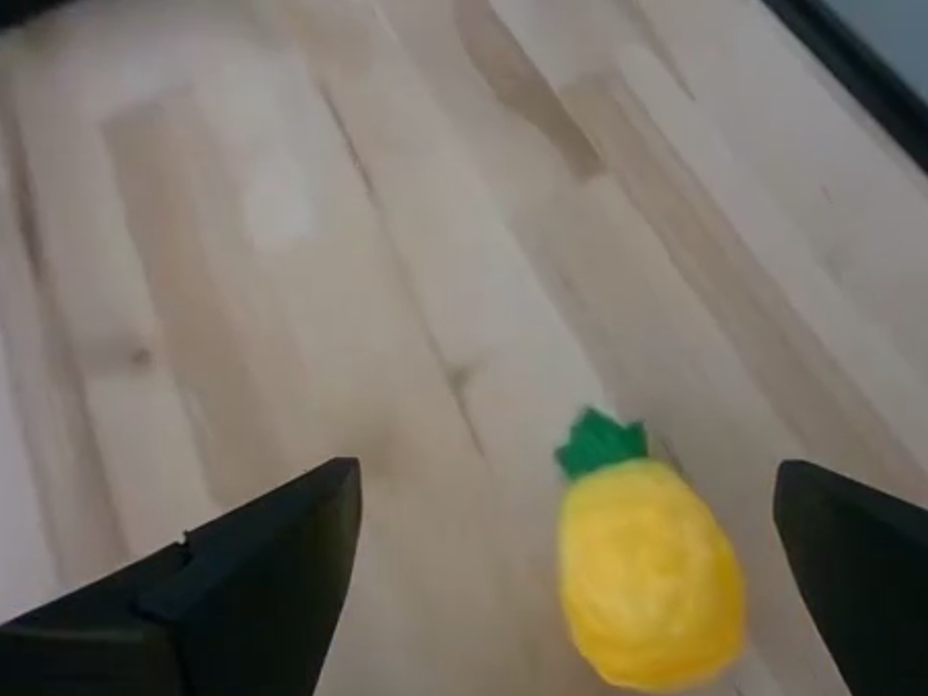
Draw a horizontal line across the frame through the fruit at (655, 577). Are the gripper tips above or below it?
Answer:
Above.
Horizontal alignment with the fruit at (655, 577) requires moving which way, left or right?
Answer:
Right.
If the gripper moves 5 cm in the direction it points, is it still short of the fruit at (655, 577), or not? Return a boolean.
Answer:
False
